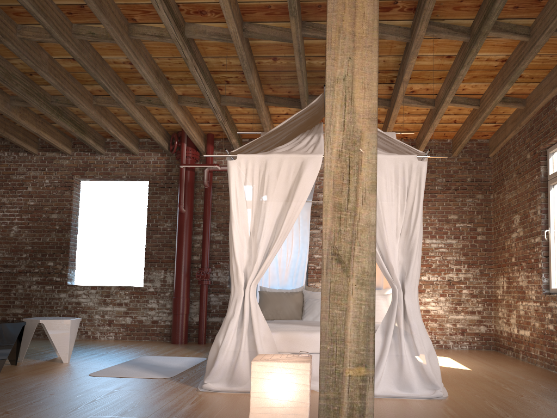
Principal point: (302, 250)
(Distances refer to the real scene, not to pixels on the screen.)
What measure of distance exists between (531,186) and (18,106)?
7104 millimetres

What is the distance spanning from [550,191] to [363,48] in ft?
13.8

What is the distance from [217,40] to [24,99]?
291cm

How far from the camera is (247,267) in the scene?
4348 mm

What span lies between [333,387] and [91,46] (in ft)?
15.7

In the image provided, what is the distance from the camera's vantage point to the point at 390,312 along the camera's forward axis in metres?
4.23

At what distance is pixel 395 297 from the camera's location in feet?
13.8

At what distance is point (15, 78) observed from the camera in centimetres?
581

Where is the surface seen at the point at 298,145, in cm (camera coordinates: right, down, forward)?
(-4, -99, 454)

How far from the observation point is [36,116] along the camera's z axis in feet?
23.5

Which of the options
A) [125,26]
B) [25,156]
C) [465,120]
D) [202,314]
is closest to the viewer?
[125,26]

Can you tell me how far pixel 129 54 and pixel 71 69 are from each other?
135 cm

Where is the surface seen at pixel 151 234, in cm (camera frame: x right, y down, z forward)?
(-251, -26, 796)

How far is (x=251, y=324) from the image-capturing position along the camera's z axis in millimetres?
4313

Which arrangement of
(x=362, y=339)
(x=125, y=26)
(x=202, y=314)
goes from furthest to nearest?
(x=202, y=314) → (x=125, y=26) → (x=362, y=339)

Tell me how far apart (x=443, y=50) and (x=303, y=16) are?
163cm

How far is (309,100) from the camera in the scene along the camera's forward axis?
6352 millimetres

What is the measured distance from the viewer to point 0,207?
321 inches

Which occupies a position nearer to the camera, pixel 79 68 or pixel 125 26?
pixel 125 26

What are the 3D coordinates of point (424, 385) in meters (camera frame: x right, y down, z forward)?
(1.04, 1.14, 4.07)

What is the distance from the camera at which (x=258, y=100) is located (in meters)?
5.96

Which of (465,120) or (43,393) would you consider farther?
(465,120)

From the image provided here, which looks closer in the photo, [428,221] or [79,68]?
[79,68]
